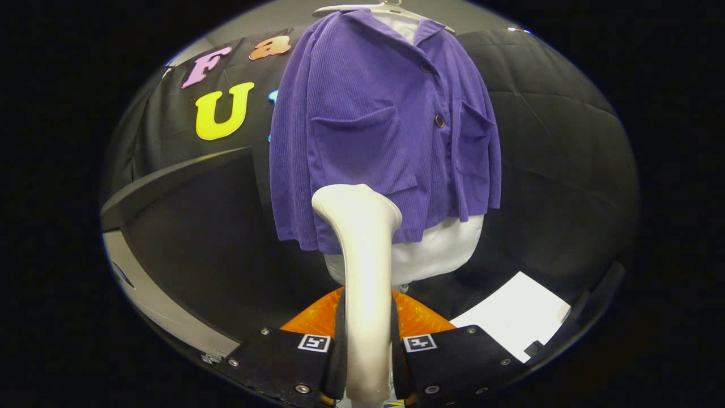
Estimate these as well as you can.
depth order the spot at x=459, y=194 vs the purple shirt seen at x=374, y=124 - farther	The spot at x=459, y=194
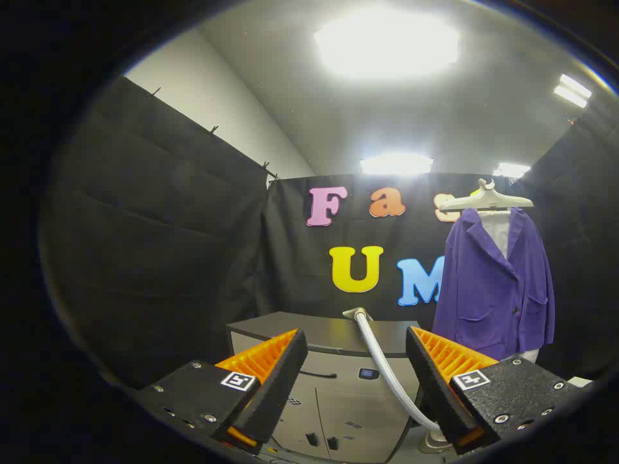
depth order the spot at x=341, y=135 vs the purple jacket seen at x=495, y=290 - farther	The spot at x=341, y=135
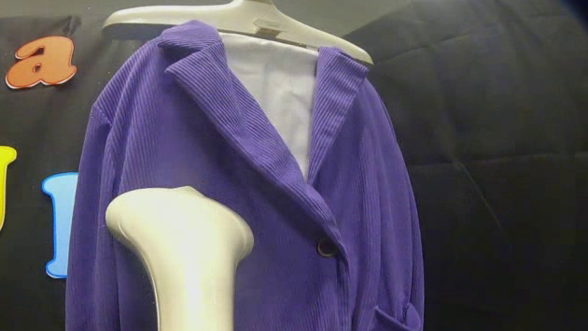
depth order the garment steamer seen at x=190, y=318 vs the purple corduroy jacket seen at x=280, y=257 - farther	The purple corduroy jacket
